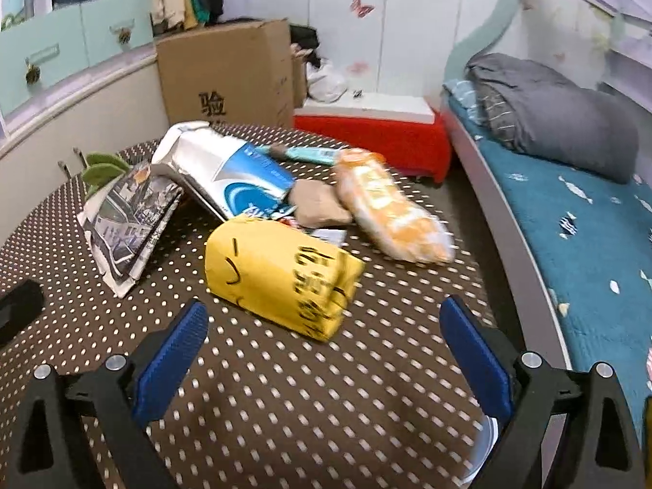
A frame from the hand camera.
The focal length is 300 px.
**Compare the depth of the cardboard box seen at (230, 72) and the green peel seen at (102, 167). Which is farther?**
the cardboard box

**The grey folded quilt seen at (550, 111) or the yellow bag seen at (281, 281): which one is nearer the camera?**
the yellow bag

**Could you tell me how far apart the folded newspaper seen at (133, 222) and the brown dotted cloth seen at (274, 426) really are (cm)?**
around 18.9 cm

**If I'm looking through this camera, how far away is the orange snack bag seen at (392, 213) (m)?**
around 0.220 m

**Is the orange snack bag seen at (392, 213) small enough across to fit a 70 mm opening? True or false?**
true

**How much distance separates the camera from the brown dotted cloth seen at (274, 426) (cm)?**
around 13.4 cm

